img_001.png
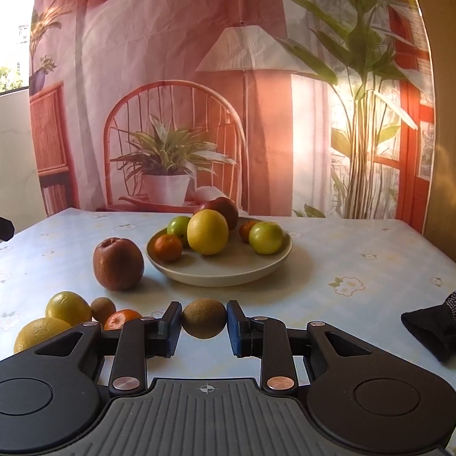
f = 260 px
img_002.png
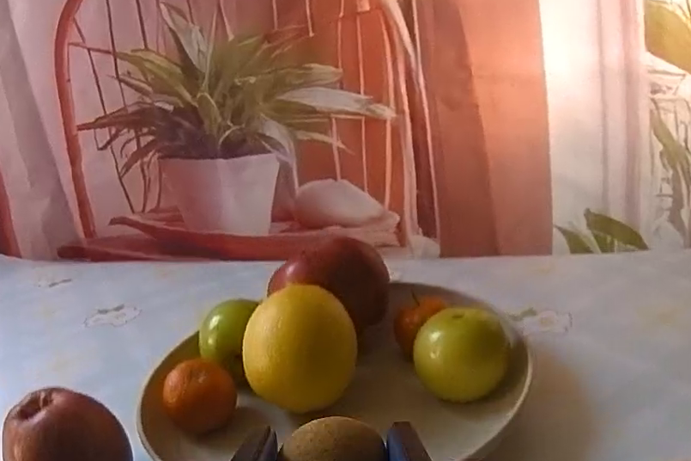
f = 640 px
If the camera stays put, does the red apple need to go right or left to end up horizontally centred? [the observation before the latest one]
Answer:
Right.
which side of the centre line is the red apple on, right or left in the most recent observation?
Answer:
Left.
